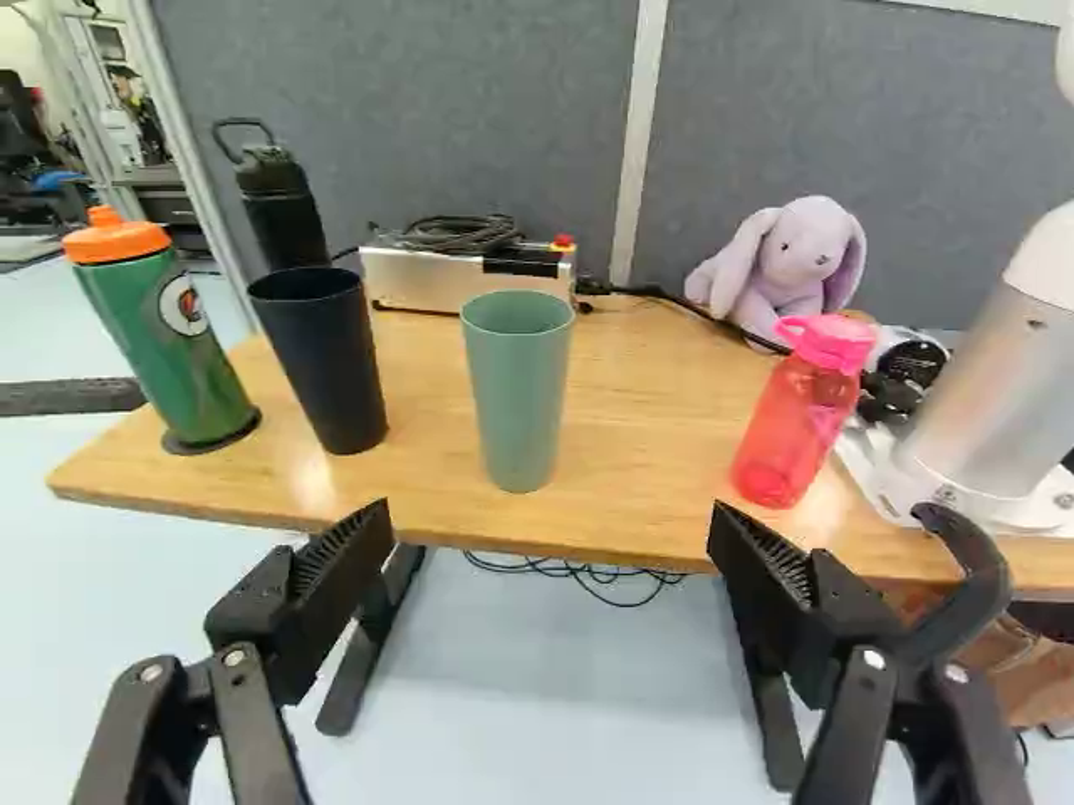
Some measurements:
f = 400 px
Query: Check which of the pink bottle and the wooden table is farther from the camera.
Result: The wooden table.
Query: Distance of the upright green cup seen at (517, 393) from the lens?
Result: 30.2 cm.
Query: Tell me how far it is between the pink bottle and the black cup seen at (323, 363).
Result: 39.7 cm.
